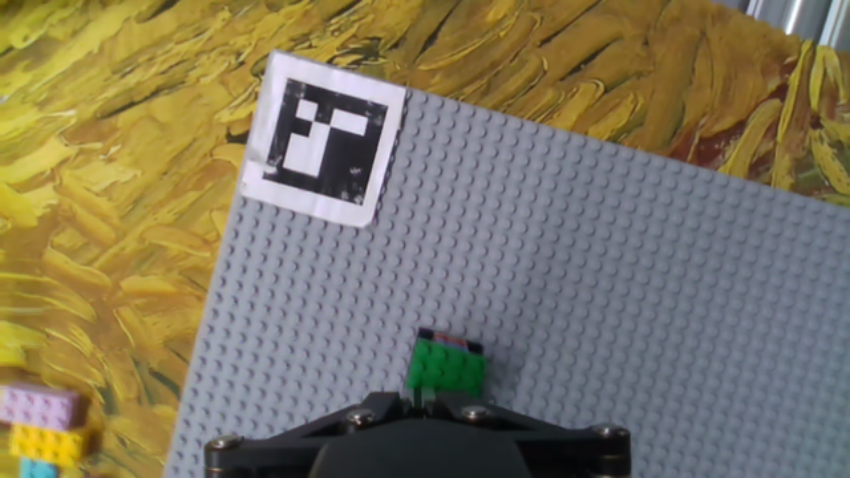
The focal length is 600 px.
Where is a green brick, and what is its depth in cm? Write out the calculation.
Location: (445, 368)
Edges: (410, 363), (486, 372)
Apparent size = √((486 - 410)² + (372 - 363)²) = 77 px
Actual size ≈ 3.4 cm
Depth = focal length · actual size / apparent size = 600 · 3.4 / 77 = 26.5 cm
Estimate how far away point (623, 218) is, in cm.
29.2
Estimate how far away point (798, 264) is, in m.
0.295
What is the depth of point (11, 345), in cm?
29.3
